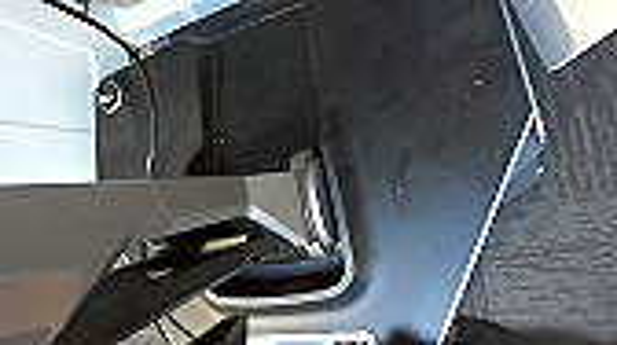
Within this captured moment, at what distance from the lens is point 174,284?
0.180 metres

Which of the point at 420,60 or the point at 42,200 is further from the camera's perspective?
the point at 420,60

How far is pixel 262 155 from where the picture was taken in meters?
0.475

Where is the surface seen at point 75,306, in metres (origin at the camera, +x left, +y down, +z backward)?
(0.086, 0.050, -0.122)

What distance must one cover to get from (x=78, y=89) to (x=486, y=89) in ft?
2.420

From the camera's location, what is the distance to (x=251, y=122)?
49.4cm

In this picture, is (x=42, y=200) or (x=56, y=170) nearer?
(x=42, y=200)

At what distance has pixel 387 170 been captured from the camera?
39.1 cm

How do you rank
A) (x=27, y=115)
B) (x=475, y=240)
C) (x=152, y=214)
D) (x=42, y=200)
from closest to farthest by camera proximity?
(x=42, y=200) → (x=152, y=214) → (x=475, y=240) → (x=27, y=115)

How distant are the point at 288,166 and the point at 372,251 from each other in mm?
147

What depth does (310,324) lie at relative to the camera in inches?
15.91

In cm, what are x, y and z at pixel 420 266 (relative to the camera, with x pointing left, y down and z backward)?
(-14.0, 10.4, -36.8)

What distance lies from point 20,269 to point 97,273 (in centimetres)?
2.7

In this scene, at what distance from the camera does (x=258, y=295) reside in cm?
41.8

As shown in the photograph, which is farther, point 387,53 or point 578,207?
point 578,207

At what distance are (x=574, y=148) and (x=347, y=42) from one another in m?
0.464

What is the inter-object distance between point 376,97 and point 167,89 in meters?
0.339

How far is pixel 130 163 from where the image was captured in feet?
1.756

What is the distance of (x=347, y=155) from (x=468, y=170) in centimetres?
14.0

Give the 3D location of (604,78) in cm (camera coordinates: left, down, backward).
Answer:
(-52.9, -16.8, -55.1)

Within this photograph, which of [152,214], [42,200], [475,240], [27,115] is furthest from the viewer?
[27,115]

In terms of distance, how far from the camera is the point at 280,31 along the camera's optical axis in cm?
51.3

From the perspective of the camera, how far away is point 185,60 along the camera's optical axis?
1.704 feet
